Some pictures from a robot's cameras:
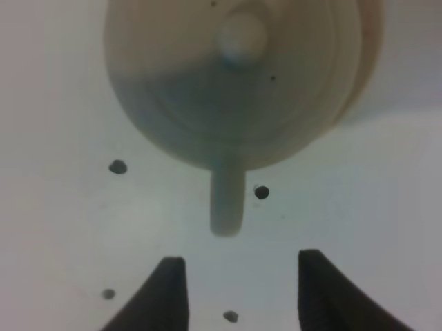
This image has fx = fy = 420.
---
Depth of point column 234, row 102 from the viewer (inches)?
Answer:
About 7.6 inches
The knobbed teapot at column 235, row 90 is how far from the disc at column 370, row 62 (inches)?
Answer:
About 2.5 inches
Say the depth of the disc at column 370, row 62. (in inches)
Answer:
About 7.6 inches
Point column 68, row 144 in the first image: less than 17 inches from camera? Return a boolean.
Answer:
True
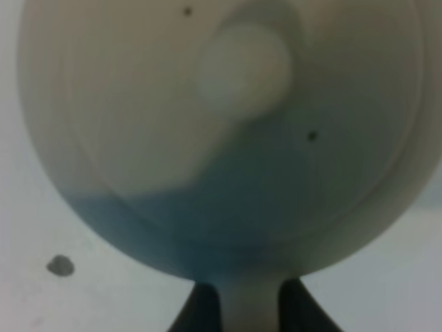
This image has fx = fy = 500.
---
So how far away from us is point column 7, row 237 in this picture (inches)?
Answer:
About 6.5 inches
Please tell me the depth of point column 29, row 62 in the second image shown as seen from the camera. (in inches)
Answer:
About 5.7 inches
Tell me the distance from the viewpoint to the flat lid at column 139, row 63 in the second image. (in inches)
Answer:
About 5.5 inches
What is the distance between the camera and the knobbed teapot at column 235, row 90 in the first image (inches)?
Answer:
About 7.6 inches
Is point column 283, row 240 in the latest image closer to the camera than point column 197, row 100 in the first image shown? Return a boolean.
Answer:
True
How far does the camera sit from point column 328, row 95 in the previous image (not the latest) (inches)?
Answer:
About 7.6 inches
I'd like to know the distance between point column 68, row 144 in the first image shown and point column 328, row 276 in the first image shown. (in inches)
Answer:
About 5.9 inches
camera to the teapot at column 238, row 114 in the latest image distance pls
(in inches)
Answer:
About 5.7 inches
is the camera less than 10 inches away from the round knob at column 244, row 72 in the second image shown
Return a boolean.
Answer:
True
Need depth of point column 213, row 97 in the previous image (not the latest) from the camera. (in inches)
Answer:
About 7.6 inches
